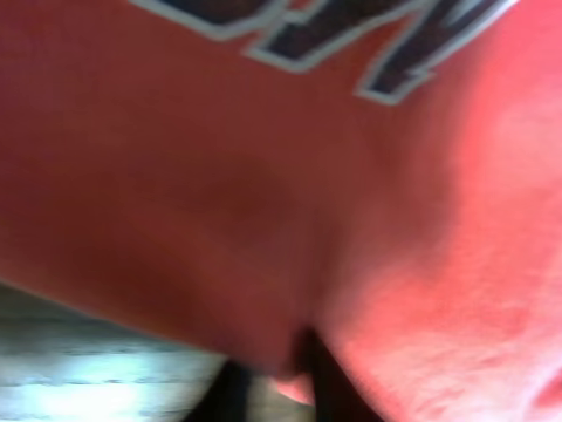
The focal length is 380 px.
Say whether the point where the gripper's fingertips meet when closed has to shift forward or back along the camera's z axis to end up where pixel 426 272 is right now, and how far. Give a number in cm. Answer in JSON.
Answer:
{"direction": "forward", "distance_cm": 2.1}

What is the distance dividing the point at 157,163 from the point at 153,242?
17mm

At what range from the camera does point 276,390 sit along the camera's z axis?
0.109 m

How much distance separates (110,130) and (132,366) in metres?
0.054

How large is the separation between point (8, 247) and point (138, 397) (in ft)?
0.156

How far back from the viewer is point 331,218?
0.096m

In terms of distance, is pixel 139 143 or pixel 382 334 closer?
pixel 139 143

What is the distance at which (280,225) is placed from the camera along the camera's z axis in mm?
91

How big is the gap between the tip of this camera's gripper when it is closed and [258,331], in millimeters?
6

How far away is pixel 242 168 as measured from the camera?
82 millimetres

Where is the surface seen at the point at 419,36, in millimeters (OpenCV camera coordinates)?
(30, -38, 83)

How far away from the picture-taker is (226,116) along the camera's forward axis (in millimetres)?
76

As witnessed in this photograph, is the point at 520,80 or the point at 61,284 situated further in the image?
the point at 520,80

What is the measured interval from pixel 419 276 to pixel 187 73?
0.087m

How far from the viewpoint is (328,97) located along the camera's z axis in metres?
0.083

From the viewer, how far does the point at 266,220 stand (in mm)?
89

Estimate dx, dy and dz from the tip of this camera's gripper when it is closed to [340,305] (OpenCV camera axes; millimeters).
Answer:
(18, -7, 13)

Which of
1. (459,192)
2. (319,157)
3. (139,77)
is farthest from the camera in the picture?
(459,192)

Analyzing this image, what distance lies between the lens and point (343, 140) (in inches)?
3.50

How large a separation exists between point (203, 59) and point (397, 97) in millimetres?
46

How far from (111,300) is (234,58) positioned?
0.056 metres

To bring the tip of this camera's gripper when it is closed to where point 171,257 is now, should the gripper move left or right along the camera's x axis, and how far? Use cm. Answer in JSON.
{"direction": "left", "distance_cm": 2.3}

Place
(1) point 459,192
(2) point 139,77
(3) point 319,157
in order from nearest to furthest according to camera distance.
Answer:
(2) point 139,77
(3) point 319,157
(1) point 459,192

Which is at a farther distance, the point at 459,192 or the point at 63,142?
the point at 459,192

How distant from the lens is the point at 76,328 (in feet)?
0.261

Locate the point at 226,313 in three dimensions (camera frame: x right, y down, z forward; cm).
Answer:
(-1.3, 2.5, 9.2)

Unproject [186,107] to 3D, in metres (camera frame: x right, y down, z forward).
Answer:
(-0.018, -0.020, 0.073)
